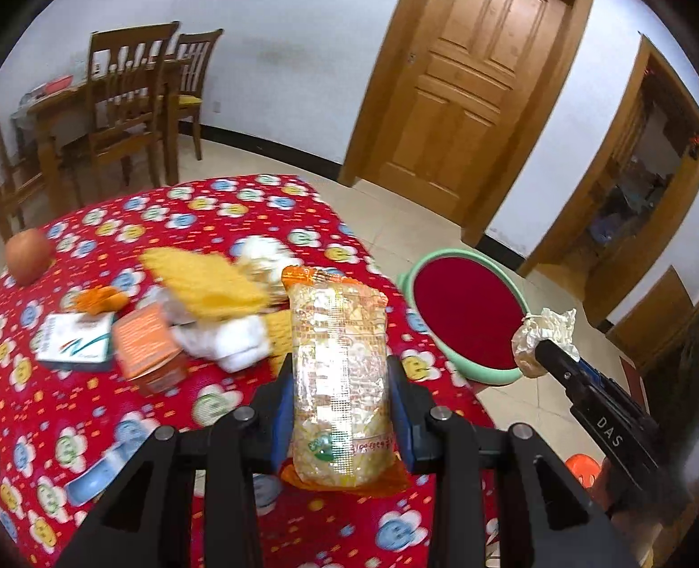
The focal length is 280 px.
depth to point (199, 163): 1.51 m
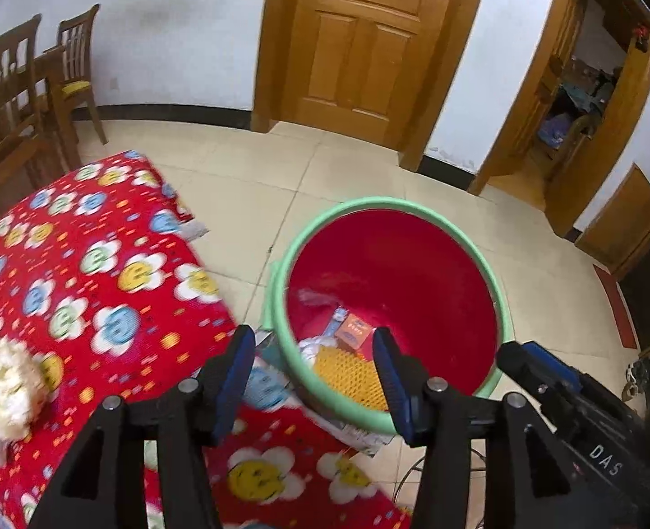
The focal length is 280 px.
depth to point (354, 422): 0.17 m
